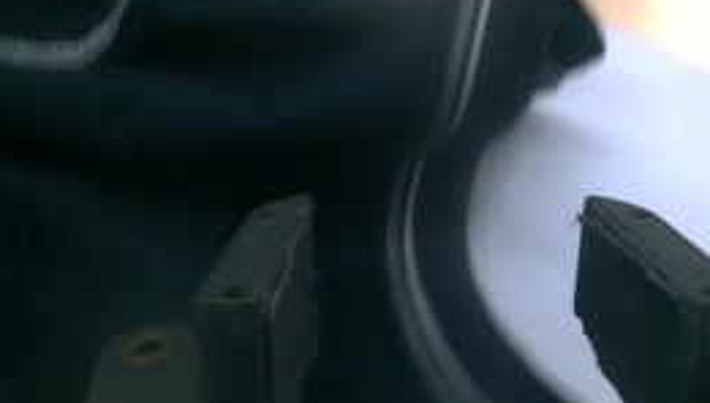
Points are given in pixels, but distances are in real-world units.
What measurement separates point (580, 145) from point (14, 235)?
6.72 inches

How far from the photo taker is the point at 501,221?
0.179 metres

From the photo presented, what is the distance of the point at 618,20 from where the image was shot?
27.6 centimetres

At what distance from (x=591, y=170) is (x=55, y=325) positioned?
0.528 feet

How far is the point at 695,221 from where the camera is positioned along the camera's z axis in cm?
18.1

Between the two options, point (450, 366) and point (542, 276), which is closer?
point (450, 366)

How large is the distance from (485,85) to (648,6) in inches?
7.19

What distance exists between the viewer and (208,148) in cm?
15.3

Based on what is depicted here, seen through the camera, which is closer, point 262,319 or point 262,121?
point 262,319

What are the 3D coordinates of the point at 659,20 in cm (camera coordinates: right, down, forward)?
(14.8, -8.8, 27.7)

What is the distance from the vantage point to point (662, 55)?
0.232 m

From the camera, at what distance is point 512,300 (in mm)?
163

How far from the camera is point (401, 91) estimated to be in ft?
0.485

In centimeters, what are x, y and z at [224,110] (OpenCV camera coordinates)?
(-3.4, -2.4, 16.0)

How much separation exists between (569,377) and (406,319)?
0.174 ft

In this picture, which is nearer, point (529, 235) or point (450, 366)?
point (450, 366)

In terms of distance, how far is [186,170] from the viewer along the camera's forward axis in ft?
0.505

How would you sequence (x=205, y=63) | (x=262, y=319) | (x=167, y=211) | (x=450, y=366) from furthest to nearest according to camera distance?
1. (x=205, y=63)
2. (x=167, y=211)
3. (x=450, y=366)
4. (x=262, y=319)

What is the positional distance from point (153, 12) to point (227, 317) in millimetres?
137

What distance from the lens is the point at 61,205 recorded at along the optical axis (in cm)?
15.1

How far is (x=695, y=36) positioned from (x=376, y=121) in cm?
20.6

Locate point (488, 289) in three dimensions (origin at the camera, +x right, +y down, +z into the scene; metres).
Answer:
(0.038, 0.025, 0.165)

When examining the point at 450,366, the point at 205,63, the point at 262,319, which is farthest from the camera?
the point at 205,63
